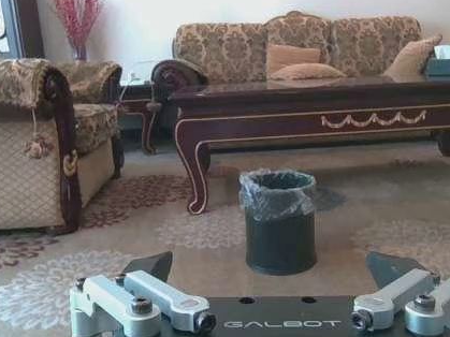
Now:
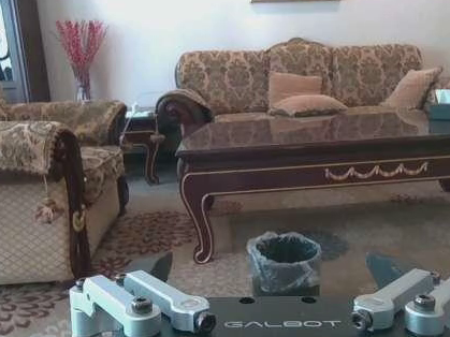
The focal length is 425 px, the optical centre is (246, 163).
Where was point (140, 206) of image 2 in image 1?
[135, 171]
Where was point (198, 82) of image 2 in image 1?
[195, 54]
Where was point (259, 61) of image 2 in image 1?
[257, 33]
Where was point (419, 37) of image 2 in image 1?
[419, 11]
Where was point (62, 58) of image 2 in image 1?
[59, 32]
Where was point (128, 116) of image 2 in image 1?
[124, 84]
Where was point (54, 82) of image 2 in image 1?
[50, 56]
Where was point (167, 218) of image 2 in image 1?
[162, 180]
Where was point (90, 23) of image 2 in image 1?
out of view
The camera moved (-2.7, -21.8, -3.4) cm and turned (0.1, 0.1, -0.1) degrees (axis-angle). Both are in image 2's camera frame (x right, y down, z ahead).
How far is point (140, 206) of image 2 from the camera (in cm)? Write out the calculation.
Match in image 1: (135, 171)
Lens distortion: small
Without the rotation = (135, 171) rotated by (-0.1, -0.1, 0.1) degrees = (134, 172)
Disparity in y = 172 - 206 = -34 px
Pixels from centre = 172 - 163 = 9 px
Depth = (focal length * move down - pixels from centre * move ahead) / disparity = (425 * (-21.8) - 9 * (-3.4)) / (-34) = (-9265 - (-30.6)) / (-34) = -9234.4 / (-34) = 271.6 cm
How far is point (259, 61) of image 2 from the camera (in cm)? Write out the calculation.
Match in image 1: (257, 33)
Lens distortion: small
Without the rotation = (257, 33) rotated by (-0.1, -0.1, 0.1) degrees = (256, 34)
Disparity in y = 34 - 61 = -27 px
Pixels from centre = 34 - 163 = -129 px
Depth = (focal length * move down - pixels from centre * move ahead) / disparity = (425 * (-21.8) - (-129) * (-3.4)) / (-27) = (-9265 - 438.6) / (-27) = -9703.6 / (-27) = 359.4 cm
